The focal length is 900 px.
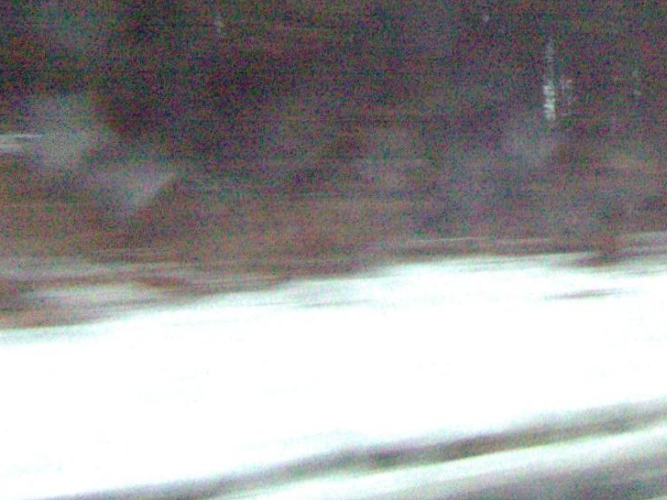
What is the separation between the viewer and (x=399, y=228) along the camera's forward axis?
35.5 ft

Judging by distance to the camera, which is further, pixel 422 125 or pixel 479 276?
pixel 422 125

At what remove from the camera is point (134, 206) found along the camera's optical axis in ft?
35.4

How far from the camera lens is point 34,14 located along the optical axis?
63.5 ft

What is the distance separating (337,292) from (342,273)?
1112 millimetres

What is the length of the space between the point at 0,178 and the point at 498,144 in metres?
7.49

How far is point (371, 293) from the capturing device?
26.8 ft

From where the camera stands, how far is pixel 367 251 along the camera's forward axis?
992 cm

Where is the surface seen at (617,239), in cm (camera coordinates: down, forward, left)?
(-8, 994, -320)

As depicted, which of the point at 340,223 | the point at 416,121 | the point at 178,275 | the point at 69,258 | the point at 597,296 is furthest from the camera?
the point at 416,121

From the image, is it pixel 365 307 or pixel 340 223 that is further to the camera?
pixel 340 223

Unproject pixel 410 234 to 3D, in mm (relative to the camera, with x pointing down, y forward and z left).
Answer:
(-161, 10752, -901)

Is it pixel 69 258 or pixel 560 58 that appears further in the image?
pixel 560 58

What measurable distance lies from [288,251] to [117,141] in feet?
49.3

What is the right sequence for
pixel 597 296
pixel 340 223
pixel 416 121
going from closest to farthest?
1. pixel 597 296
2. pixel 340 223
3. pixel 416 121

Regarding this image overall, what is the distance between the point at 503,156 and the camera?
14.4 m

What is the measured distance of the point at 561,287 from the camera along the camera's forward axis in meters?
7.83

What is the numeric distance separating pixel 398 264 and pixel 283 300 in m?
2.40

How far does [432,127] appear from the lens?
36.2 feet

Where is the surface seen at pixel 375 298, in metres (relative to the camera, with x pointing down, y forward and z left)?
(0.40, 7.86, -0.38)

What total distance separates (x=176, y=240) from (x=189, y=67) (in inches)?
431

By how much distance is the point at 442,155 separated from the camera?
10.8m

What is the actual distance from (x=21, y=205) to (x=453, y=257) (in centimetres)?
388
